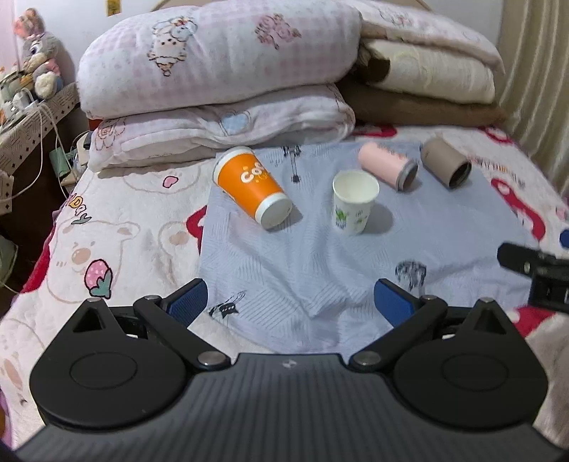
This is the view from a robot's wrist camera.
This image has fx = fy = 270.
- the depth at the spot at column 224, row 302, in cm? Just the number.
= 32.6
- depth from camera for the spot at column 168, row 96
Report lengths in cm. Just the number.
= 44.3
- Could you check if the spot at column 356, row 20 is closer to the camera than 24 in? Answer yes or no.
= yes
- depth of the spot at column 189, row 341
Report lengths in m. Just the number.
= 0.068
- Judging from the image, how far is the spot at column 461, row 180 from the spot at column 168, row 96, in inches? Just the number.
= 24.5
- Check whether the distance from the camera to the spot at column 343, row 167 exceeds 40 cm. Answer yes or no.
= yes
